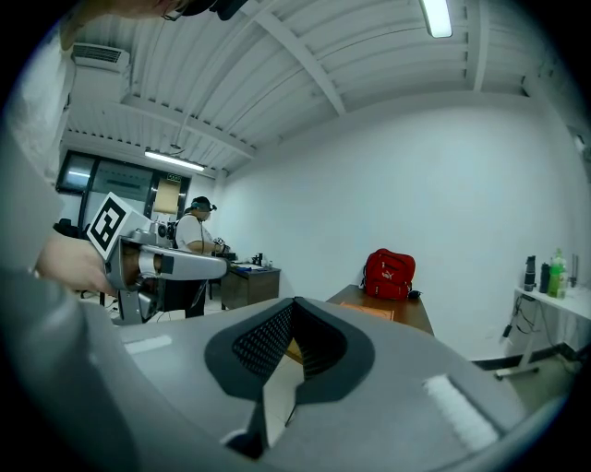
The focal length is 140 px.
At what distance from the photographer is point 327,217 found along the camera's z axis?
1393 mm

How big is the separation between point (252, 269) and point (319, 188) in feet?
3.954

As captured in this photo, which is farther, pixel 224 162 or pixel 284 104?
pixel 224 162

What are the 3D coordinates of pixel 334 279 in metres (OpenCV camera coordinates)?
(0.367, 0.448, 1.276)

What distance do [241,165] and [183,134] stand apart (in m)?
1.335

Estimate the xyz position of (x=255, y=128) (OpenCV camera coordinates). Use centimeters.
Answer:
(-65.8, -167.9, 188.0)

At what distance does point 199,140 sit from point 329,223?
9.260 ft

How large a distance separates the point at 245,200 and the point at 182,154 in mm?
2033

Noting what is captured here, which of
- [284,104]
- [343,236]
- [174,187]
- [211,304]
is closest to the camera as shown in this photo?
[343,236]

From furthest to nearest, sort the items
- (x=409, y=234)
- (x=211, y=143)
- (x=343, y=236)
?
(x=211, y=143) → (x=343, y=236) → (x=409, y=234)

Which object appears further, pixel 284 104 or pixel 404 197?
pixel 284 104

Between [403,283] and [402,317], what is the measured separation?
1.072 ft

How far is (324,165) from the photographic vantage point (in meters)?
1.461

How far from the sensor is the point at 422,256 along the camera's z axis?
84.0cm

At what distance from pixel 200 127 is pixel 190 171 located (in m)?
1.811

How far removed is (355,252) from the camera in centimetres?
118.1

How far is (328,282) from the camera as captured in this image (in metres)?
1.312

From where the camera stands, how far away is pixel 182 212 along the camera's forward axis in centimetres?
298.6

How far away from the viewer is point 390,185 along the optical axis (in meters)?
1.031

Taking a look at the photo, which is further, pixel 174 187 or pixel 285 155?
pixel 174 187

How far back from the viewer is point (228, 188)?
9.958 ft

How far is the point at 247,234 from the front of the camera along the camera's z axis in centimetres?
226.3

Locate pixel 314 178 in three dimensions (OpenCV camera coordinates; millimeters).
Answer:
(206, -631, 1532)
